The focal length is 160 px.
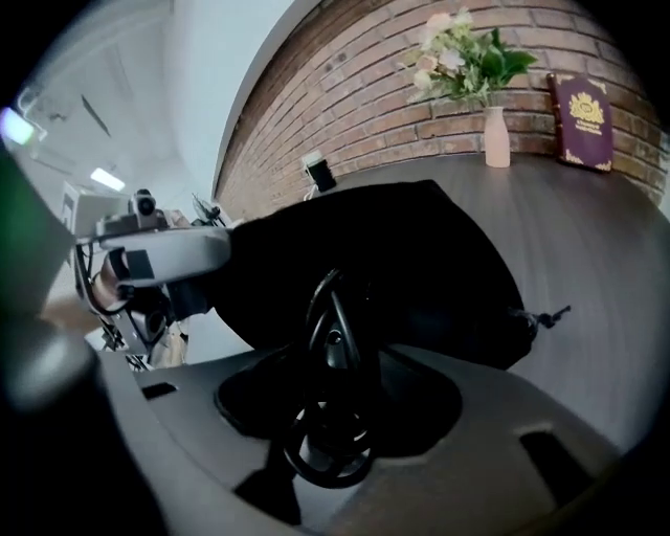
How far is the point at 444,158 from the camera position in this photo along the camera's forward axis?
1.208ft

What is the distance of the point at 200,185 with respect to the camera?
254.3 centimetres

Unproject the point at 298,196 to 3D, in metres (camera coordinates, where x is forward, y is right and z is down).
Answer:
(1.089, -0.261, -0.488)

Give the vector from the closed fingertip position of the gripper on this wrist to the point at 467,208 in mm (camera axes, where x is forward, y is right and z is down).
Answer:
(66, 189, -127)

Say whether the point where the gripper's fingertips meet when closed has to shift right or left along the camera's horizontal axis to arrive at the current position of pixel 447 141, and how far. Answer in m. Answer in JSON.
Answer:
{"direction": "right", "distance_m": 0.357}

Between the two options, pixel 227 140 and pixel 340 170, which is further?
pixel 227 140

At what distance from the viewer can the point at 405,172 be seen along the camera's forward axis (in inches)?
15.48

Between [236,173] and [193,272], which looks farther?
[236,173]

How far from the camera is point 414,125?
0.381m

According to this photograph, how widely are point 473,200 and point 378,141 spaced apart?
0.489 metres

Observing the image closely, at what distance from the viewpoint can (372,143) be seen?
20.49 inches

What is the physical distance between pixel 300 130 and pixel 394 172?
58.0 cm

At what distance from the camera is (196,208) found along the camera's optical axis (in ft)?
6.850

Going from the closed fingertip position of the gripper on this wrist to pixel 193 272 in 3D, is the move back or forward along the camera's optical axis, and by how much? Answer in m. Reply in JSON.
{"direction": "back", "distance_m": 0.032}

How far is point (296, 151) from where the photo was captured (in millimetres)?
784

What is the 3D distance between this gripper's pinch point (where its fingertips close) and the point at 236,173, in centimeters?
209.7

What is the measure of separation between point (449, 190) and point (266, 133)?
112.1 cm

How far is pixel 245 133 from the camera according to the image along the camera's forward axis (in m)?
0.909

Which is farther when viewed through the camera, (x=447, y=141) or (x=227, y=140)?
(x=227, y=140)

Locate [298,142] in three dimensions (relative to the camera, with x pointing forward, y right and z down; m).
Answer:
(0.727, -0.194, -0.655)

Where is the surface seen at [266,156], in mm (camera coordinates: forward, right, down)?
(977, -501, -783)

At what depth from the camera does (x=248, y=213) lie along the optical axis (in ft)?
7.231

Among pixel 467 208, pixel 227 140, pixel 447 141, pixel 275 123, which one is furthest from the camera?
pixel 227 140

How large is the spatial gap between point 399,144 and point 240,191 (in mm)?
2052

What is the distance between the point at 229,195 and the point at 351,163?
8.214ft

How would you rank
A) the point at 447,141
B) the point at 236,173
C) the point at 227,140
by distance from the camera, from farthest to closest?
the point at 236,173, the point at 227,140, the point at 447,141
